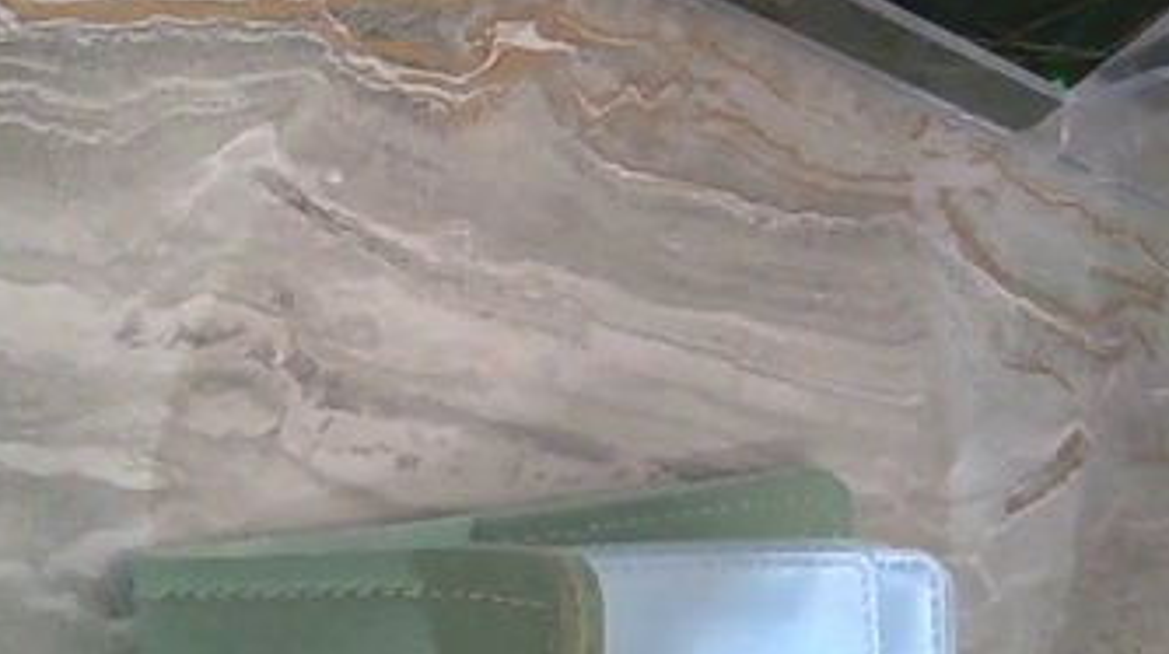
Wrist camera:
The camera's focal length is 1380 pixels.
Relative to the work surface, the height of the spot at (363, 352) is 0.0 centimetres.
